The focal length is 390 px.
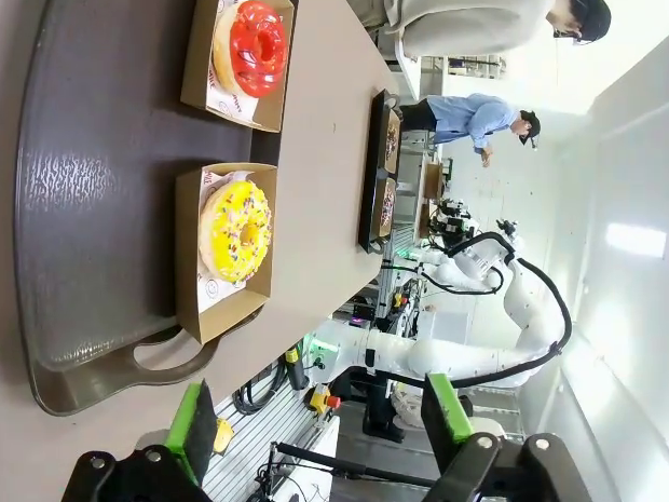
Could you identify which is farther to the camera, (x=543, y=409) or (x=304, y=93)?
(x=543, y=409)

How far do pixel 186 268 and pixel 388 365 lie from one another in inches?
34.75

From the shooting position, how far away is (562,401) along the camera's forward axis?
11.574 ft

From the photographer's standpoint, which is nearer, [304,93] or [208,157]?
[208,157]

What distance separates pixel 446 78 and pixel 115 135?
4.177m

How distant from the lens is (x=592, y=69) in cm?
359.3

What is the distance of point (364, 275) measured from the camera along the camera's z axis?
41.54 inches

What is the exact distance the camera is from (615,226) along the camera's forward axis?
307.8 centimetres

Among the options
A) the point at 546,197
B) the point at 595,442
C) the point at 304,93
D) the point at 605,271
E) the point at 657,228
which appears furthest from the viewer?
the point at 546,197

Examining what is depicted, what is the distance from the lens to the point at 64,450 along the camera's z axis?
7.91 inches

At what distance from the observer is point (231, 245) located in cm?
33.1

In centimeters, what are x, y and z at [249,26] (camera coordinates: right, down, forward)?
(-7.2, -19.3, 29.4)

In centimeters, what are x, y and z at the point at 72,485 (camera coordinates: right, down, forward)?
(-6.5, 5.8, 6.9)

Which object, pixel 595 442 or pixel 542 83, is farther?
pixel 542 83

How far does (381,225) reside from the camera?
0.974 m

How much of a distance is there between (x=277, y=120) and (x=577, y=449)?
3.954 metres

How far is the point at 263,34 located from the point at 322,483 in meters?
1.331

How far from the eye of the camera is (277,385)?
0.920 m

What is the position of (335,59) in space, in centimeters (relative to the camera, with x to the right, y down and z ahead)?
(0.2, -32.9, 62.1)

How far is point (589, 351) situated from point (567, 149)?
2.601 metres

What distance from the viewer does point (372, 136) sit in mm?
893

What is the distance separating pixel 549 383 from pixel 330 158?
465.5cm

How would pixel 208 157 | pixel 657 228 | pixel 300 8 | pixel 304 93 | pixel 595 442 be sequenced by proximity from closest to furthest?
pixel 208 157
pixel 300 8
pixel 304 93
pixel 657 228
pixel 595 442
